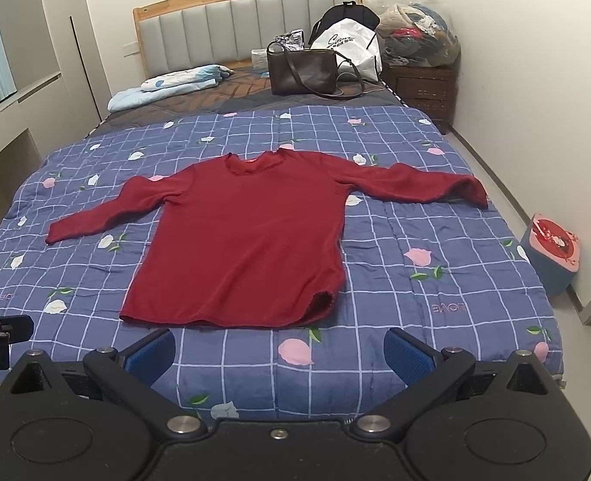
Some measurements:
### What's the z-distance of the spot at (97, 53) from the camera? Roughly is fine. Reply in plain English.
The spot at (97, 53) sits about 185 centimeters away.

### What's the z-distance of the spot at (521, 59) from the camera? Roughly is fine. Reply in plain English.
The spot at (521, 59) sits about 113 centimeters away.

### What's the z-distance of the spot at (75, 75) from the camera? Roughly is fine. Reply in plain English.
The spot at (75, 75) sits about 163 centimeters away.

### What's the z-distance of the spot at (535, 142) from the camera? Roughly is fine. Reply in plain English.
The spot at (535, 142) sits about 120 centimeters away.

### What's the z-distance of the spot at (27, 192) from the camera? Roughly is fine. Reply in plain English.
The spot at (27, 192) sits about 82 centimeters away.

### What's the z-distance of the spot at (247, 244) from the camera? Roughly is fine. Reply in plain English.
The spot at (247, 244) sits about 59 centimeters away.

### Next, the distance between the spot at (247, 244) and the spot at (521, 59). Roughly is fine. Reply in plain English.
Approximately 163 centimeters.

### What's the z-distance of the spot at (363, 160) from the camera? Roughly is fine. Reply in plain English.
The spot at (363, 160) sits about 80 centimeters away.

